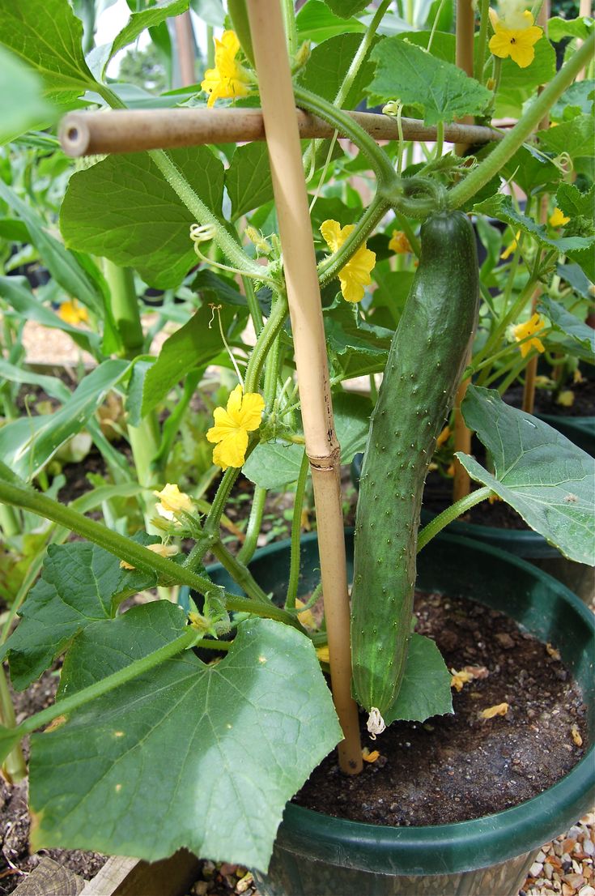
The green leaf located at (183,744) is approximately 16.6 cm in width.
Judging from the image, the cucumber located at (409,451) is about 30.9 cm long.
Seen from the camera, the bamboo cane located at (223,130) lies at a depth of 49.3 cm.
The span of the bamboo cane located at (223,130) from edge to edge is 1.3 cm.
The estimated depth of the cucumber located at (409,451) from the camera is 60.3 cm.
